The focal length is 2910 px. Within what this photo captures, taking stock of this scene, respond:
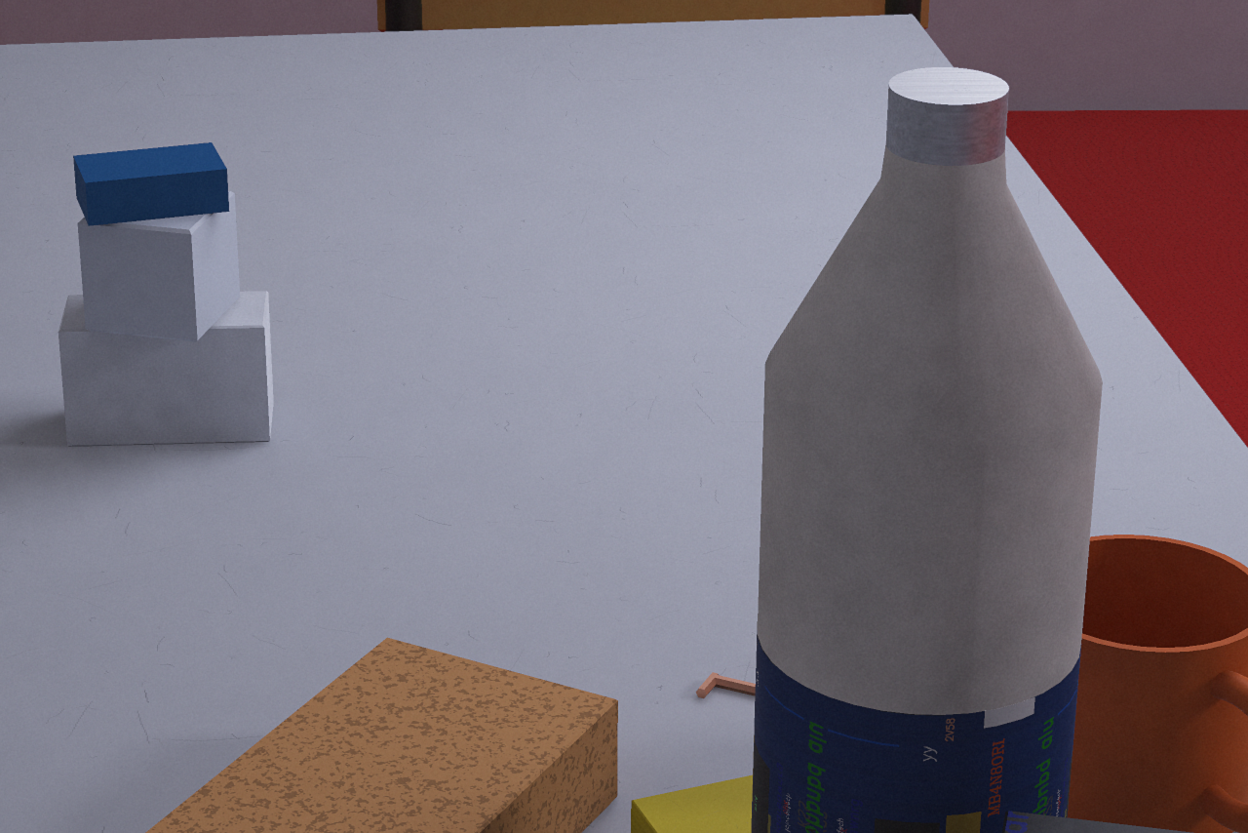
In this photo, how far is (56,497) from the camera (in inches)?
47.89

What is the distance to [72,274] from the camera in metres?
1.44

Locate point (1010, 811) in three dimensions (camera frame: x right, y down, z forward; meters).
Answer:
(0.103, 0.105, 0.774)

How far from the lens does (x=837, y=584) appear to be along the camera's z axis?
0.75 m

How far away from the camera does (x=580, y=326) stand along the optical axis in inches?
54.63

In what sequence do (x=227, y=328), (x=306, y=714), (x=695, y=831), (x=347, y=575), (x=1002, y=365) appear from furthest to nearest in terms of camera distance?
1. (x=227, y=328)
2. (x=347, y=575)
3. (x=306, y=714)
4. (x=695, y=831)
5. (x=1002, y=365)

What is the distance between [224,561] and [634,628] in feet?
0.56

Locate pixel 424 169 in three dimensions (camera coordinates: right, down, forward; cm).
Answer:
(-10.9, -13.5, 158.6)

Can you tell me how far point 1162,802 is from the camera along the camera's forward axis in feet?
3.17

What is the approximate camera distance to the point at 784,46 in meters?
1.79

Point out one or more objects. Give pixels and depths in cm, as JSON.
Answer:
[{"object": "cube", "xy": [160, 274], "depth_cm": 121.7}, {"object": "block", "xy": [169, 380], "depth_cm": 125.2}]

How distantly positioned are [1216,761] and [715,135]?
2.430 feet

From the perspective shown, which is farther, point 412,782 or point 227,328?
point 227,328

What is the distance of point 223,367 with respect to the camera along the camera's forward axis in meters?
1.25

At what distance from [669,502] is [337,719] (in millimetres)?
274

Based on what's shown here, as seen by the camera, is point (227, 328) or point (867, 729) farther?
point (227, 328)

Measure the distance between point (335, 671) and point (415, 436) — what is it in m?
0.21

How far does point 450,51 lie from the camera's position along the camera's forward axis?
1.78m
